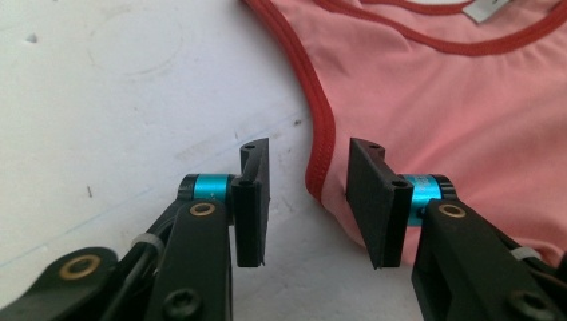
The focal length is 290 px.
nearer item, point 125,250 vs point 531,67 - Point 125,250.
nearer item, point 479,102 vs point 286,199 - Point 286,199.
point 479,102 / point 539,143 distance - 31 mm.
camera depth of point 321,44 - 153 mm.
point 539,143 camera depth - 127 mm.
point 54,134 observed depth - 131 mm.
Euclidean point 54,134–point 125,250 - 67 mm.
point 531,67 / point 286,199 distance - 158 mm.
